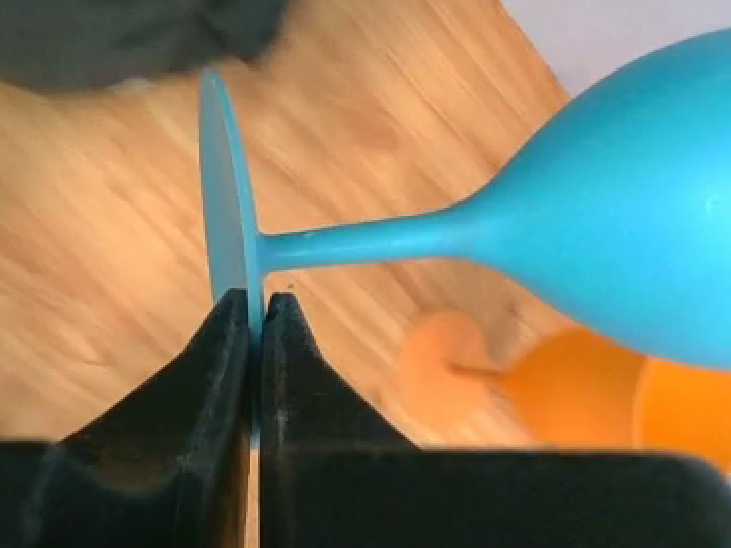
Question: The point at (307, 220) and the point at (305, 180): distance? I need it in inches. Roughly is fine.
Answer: 1 in

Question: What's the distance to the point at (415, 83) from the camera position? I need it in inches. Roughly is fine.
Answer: 19 in

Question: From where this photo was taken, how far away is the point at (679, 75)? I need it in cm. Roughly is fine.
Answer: 16 cm

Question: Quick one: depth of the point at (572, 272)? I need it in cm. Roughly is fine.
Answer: 16 cm

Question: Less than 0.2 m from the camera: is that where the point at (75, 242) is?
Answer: no

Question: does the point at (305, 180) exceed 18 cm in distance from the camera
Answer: yes

